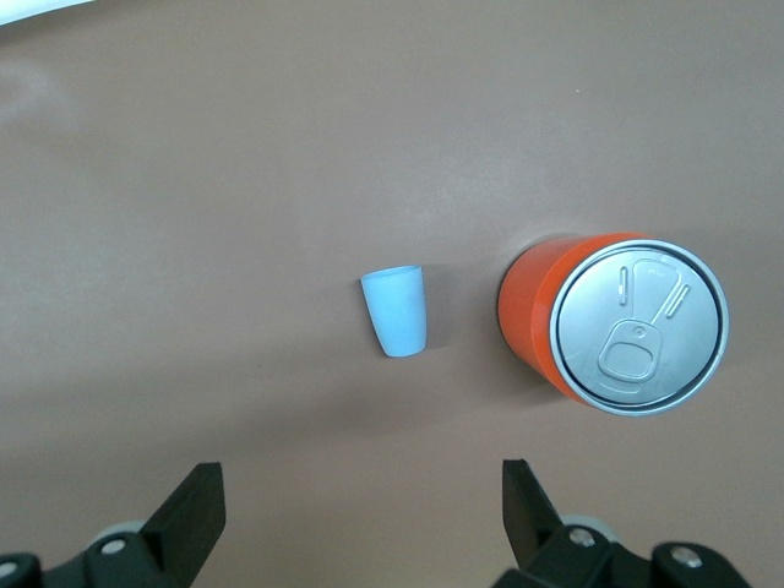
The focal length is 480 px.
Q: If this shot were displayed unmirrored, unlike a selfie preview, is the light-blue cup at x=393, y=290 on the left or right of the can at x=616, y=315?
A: left
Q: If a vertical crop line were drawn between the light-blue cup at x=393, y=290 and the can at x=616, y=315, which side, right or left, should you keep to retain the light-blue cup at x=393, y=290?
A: left
